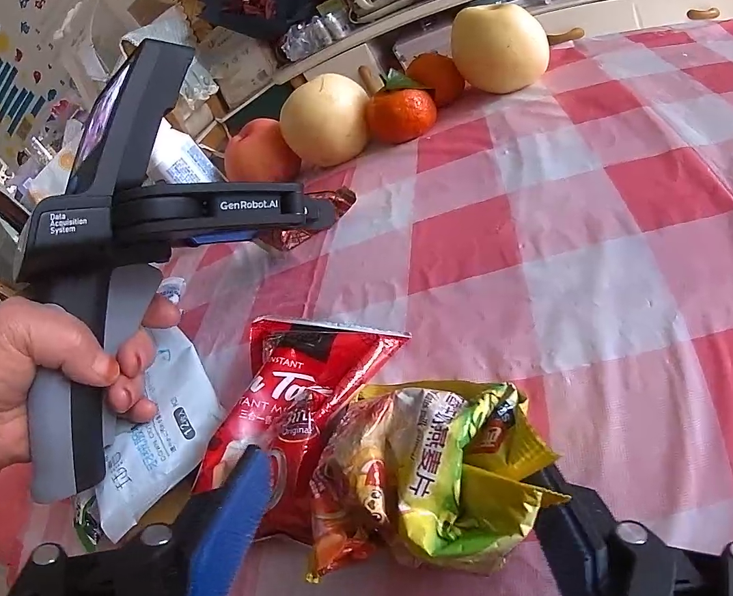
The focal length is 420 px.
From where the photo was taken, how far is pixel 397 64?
4.000 feet

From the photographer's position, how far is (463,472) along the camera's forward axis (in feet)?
0.292

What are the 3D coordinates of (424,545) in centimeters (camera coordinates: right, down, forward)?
(1.3, 5.5, 8.1)

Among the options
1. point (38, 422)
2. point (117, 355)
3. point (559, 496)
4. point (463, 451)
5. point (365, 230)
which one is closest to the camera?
point (559, 496)

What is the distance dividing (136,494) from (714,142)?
0.345 meters

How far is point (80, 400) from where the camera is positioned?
5.95 inches

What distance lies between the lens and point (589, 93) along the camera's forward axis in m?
0.243

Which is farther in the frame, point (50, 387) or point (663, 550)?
point (50, 387)

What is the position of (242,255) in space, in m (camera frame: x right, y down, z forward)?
(-0.101, -0.036, 0.329)

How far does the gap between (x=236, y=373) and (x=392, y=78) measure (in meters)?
0.243

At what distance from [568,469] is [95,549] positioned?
243 mm

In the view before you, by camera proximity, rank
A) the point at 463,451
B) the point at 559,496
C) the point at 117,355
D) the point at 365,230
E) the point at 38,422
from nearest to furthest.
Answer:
the point at 559,496, the point at 463,451, the point at 38,422, the point at 117,355, the point at 365,230

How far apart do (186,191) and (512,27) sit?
0.257 m

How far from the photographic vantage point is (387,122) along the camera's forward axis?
0.304 metres

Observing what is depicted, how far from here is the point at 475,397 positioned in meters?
0.106

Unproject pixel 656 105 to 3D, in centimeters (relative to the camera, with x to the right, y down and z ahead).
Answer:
(17.9, -12.8, 19.8)

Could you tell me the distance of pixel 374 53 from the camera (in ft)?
3.918

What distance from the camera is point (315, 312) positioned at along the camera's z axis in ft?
0.732

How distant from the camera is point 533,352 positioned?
0.140 meters

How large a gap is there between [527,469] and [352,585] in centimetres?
7.6

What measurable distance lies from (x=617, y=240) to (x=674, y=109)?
0.132 metres

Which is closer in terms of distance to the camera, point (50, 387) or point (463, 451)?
point (463, 451)

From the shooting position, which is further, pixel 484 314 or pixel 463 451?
pixel 484 314
